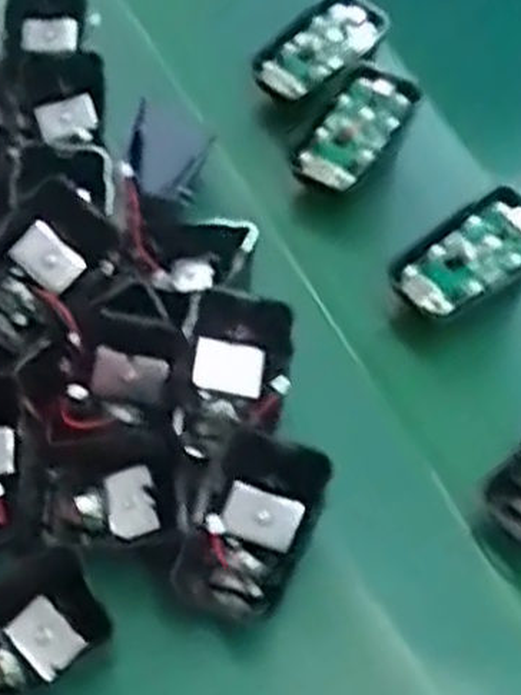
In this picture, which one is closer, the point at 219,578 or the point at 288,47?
the point at 219,578

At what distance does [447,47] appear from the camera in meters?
0.793

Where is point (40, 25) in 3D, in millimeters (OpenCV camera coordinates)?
(-122, -174, 553)

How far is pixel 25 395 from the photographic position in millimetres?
387

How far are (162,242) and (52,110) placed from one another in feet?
0.347

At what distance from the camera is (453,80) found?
0.803 metres

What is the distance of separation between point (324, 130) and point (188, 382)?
180mm

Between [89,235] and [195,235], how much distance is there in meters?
0.051

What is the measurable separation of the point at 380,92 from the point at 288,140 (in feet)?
0.171

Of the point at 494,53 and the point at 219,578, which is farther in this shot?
the point at 494,53

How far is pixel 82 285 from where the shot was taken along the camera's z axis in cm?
42.4

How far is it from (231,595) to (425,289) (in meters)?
0.172

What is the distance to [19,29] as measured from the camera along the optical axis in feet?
1.859

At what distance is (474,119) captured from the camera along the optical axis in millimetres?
824

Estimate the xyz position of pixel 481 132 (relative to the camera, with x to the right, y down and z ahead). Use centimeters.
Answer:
(17.2, -16.6, 83.1)

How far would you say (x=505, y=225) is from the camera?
1.551 feet

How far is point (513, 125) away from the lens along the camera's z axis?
82.8 centimetres

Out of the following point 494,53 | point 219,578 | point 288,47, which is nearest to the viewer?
point 219,578

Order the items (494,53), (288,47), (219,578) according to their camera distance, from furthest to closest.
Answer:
(494,53)
(288,47)
(219,578)

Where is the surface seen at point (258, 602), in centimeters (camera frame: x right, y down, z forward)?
(-0.1, 9.6, 35.8)

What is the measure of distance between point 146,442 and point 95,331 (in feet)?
0.160

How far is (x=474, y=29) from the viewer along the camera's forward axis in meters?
0.784
